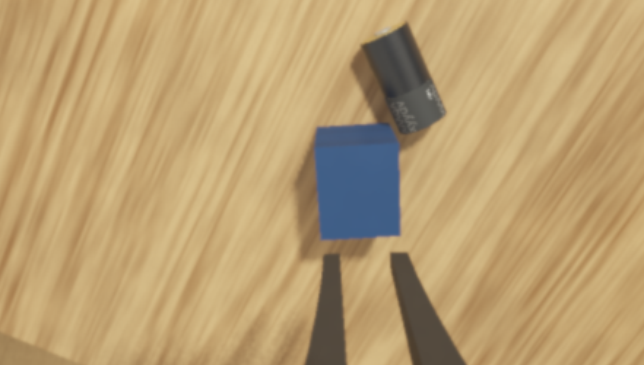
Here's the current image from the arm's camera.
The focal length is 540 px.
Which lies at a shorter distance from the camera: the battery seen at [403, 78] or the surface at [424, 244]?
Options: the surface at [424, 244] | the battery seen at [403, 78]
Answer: the battery seen at [403, 78]
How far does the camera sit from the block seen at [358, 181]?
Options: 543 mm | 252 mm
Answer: 252 mm
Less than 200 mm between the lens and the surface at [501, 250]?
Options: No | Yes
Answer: No
